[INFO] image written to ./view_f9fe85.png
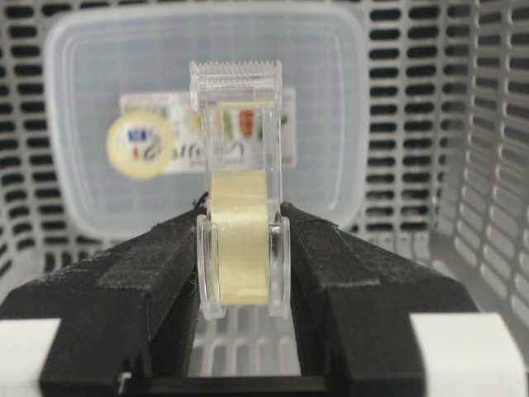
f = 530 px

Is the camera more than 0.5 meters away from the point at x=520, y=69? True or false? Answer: false
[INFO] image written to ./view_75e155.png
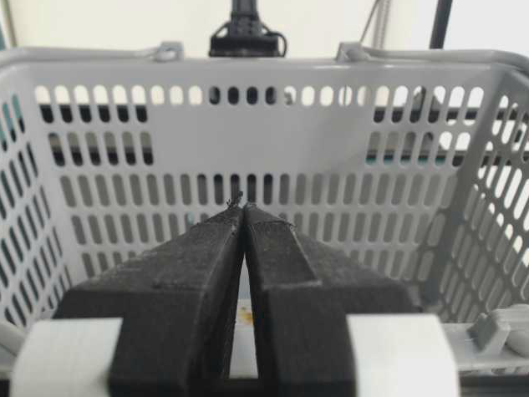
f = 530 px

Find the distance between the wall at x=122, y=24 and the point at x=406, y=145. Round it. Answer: About 0.73 meters apart.
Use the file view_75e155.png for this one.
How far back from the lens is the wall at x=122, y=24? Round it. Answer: The wall at x=122, y=24 sits about 1.03 meters away.
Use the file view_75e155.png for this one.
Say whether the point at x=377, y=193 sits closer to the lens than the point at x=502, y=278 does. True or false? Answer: false
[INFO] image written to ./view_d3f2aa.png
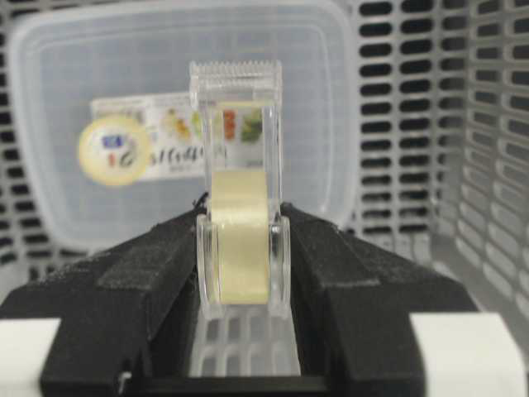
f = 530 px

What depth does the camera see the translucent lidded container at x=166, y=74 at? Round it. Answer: That's 0.32 meters.
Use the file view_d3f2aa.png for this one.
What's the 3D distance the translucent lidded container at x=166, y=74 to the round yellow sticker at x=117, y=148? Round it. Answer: Best guess: 0.05 meters.
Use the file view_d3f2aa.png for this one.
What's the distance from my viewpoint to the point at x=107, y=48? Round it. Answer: The point at x=107, y=48 sits about 0.32 meters away.
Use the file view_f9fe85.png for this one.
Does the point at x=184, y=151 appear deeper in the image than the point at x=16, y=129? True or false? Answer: false
